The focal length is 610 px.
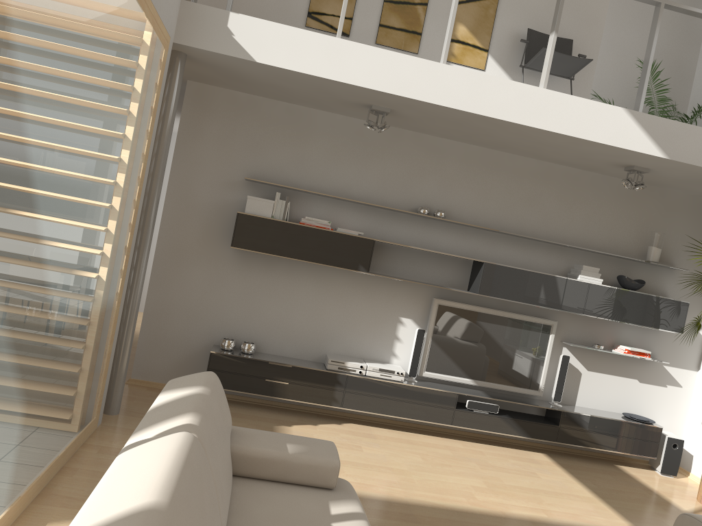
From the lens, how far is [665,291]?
235 inches

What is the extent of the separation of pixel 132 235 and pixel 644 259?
15.4 ft

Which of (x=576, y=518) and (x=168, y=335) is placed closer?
(x=576, y=518)

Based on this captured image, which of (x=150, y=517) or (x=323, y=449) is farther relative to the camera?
(x=323, y=449)

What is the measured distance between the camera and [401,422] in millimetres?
5676

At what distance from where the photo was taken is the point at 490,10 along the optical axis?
5.58 meters

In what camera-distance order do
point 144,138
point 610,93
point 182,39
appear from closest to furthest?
point 144,138 < point 182,39 < point 610,93

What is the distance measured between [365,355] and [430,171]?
70.8 inches

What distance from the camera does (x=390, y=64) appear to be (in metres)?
4.40

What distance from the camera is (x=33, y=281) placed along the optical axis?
249 cm

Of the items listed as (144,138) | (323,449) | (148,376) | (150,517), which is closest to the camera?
(150,517)

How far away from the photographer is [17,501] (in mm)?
2813

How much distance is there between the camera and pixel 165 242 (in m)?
5.32

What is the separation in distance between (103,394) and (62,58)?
2.56 meters

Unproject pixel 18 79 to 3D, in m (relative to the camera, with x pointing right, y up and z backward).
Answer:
(-1.10, 0.61, -2.01)

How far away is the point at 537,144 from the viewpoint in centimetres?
511

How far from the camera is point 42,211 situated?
2.44 meters

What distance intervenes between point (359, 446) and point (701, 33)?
616 centimetres

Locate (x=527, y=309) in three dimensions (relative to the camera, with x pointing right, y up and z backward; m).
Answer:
(1.68, -0.45, -5.79)

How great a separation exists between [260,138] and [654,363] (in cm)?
437

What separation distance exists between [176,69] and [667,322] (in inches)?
189

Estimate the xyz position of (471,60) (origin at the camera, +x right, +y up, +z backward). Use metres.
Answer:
(1.11, 1.86, -5.59)

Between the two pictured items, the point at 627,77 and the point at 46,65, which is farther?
the point at 627,77
